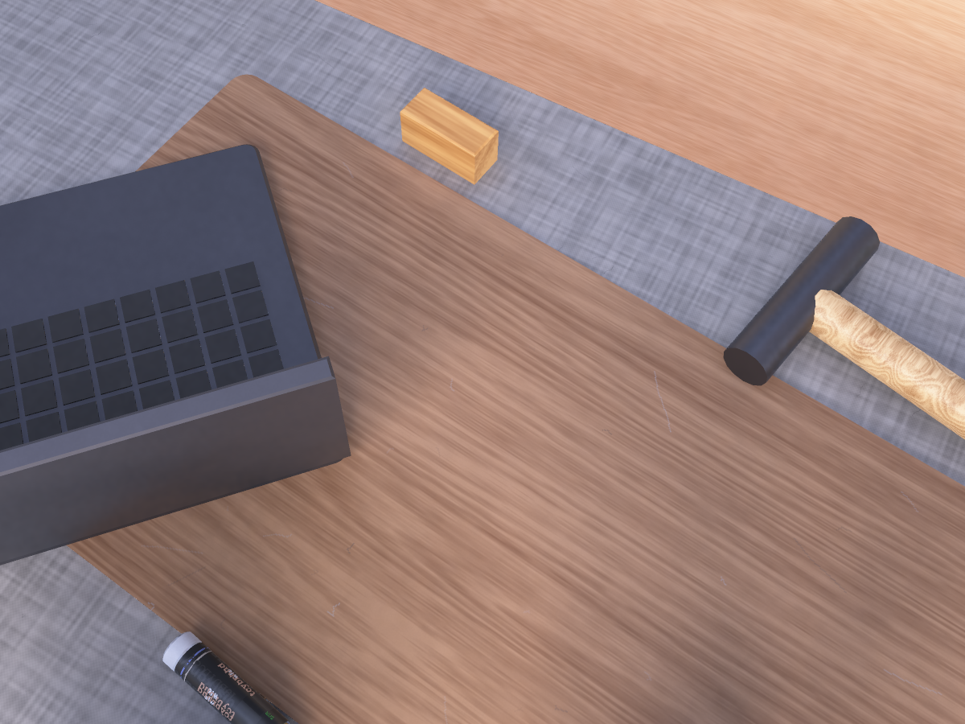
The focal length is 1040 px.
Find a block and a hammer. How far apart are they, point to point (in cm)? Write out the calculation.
Block: at (449, 135), depth ≈ 59.5 cm
Hammer: at (843, 329), depth ≈ 54.5 cm
Gap in the image plane ≈ 23.6 cm
Depth gap = 59.5 − 54.5 = 5.0 cm
Straight-line distance = √(gap in the image plane² + depth gap²) = √(23.6² + 5.0²) = 24.1 cm
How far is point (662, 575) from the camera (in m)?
0.507
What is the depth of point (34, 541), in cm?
47.1
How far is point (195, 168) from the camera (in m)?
0.599
